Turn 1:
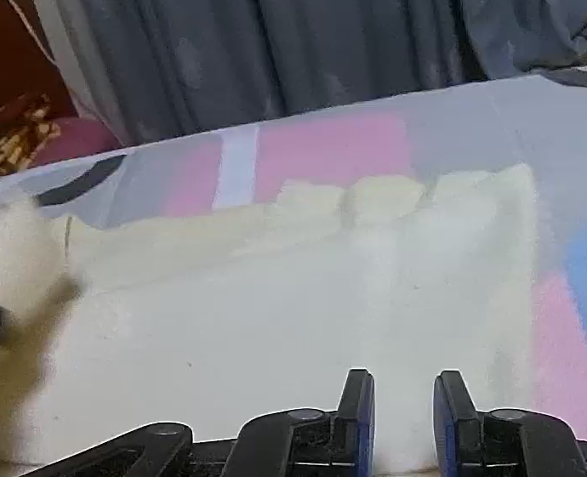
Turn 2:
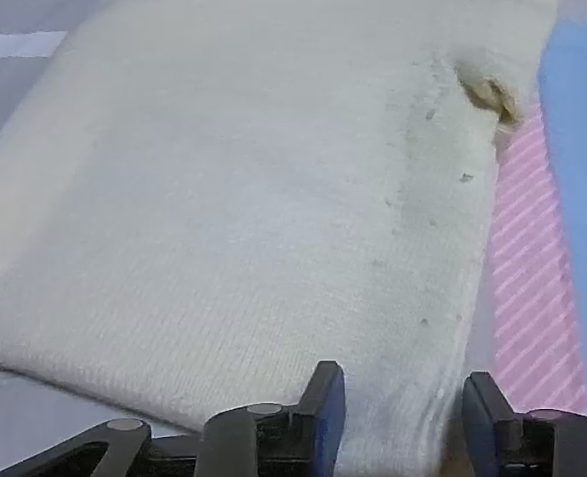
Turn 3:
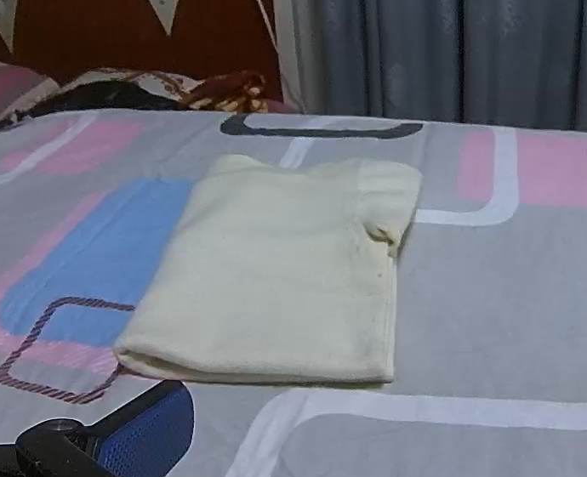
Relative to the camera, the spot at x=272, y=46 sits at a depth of 64.6 inches.
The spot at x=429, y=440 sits 12.7 inches from the camera.
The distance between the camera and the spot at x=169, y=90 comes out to 61.5 inches.
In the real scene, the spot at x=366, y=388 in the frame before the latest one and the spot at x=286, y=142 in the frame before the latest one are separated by 3.0 inches, point to point.
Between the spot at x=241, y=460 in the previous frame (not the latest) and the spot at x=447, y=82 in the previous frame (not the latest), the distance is 5.7 inches.
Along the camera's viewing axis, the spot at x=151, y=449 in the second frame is 3.6 inches out.
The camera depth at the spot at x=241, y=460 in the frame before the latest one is 3.3 inches.
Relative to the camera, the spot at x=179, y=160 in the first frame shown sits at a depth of 17.2 inches.
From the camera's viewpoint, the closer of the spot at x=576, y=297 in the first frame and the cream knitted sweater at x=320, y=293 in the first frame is the spot at x=576, y=297 in the first frame.
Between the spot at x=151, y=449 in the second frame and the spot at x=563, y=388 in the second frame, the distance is 4.3 inches.
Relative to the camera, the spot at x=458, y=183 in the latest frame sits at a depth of 22.7 inches.
